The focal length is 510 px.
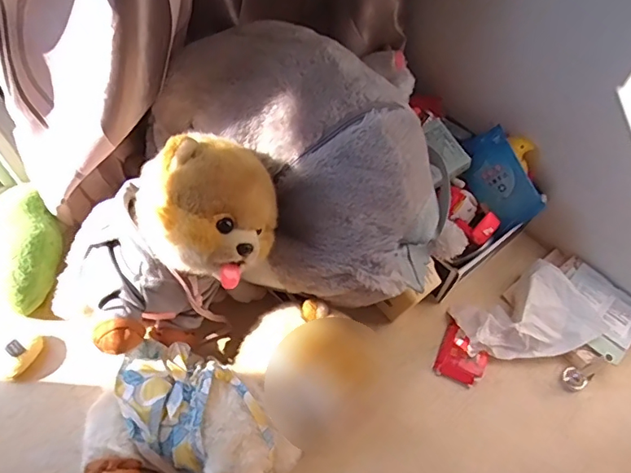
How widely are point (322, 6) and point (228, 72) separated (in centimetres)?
17.4

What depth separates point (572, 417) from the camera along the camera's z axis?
1.958 ft

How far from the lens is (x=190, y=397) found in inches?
19.29

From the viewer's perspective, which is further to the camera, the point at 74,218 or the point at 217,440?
the point at 74,218

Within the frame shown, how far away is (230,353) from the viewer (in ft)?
2.019

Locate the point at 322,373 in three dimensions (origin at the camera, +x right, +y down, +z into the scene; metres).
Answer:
(0.007, 0.138, 0.515)

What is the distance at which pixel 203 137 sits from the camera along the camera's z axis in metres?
0.477

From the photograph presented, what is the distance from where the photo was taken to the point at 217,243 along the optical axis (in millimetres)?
445

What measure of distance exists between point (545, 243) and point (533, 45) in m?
0.261

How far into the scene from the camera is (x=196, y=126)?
53.4cm

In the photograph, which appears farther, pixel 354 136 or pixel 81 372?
pixel 81 372

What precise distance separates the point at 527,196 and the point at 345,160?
0.249 meters

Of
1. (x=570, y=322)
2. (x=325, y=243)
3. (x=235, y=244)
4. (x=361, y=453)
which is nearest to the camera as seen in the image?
(x=235, y=244)

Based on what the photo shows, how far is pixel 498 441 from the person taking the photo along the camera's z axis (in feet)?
1.882

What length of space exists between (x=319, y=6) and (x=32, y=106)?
13.46 inches

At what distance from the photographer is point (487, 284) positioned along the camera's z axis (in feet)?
2.203

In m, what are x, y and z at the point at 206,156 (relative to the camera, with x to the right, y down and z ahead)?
(-0.096, -0.070, 0.448)

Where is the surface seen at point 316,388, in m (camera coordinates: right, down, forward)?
(0.001, 0.151, 0.508)

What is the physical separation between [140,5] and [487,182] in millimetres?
434

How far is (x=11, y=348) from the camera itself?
575 mm

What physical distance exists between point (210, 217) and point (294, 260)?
0.348ft

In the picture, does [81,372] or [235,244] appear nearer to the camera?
[235,244]

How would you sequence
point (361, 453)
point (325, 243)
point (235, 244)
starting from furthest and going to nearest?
1. point (361, 453)
2. point (325, 243)
3. point (235, 244)
